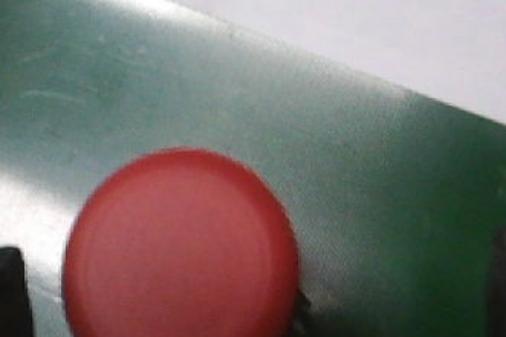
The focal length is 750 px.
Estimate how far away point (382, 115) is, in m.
0.200
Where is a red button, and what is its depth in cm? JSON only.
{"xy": [181, 265], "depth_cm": 10.5}
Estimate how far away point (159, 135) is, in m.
0.201
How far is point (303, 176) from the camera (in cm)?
19.6
